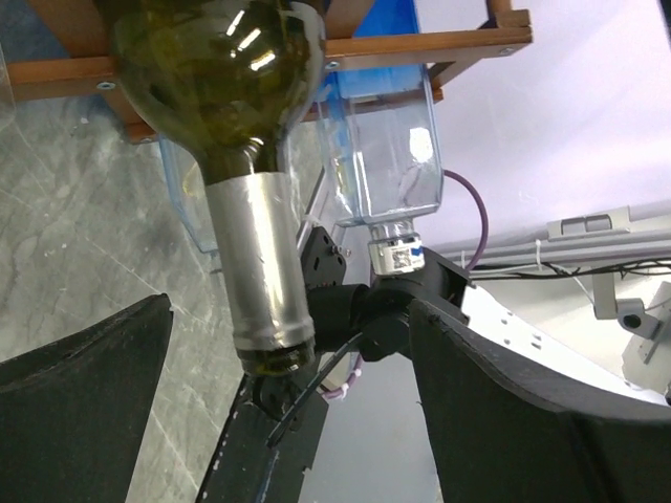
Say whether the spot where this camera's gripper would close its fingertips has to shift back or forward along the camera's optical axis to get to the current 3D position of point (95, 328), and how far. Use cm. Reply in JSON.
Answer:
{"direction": "back", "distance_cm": 4.3}

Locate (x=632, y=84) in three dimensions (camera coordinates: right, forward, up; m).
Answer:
(0.319, 0.504, 0.180)

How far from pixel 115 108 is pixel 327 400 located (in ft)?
1.116

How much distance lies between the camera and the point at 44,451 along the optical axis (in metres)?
0.075

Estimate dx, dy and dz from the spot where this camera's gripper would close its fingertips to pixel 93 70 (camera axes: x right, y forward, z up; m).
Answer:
(-0.082, 0.028, 0.092)

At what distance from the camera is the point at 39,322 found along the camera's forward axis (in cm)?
22.8

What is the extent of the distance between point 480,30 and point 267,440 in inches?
12.86

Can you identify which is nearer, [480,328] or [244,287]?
[244,287]

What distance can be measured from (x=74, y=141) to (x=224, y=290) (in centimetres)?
15.2

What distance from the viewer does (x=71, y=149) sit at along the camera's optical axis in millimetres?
255

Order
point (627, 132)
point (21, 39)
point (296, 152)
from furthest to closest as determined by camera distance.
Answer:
1. point (627, 132)
2. point (296, 152)
3. point (21, 39)

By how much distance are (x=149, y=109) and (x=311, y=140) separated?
0.366 metres

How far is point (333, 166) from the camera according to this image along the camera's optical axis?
29.1 centimetres

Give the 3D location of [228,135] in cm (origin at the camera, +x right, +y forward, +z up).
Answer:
(-3.5, 14.4, 3.7)

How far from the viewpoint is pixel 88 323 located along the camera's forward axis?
25.2 cm

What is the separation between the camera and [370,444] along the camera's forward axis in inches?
21.27

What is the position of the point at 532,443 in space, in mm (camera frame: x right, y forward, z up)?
(29, 69, -29)

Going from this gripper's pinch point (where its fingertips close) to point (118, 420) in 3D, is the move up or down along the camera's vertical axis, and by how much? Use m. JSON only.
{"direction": "down", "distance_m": 0.023}

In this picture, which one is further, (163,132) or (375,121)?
(375,121)

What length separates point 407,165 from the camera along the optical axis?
0.275 m

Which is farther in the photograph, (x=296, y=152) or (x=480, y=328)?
(x=296, y=152)

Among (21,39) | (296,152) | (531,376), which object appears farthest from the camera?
(296,152)

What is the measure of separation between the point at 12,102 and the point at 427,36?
0.186 meters

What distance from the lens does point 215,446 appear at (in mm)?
325

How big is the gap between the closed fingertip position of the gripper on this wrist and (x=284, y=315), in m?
0.005

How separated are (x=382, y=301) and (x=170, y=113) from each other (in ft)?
0.806

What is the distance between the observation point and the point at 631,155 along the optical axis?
0.583m
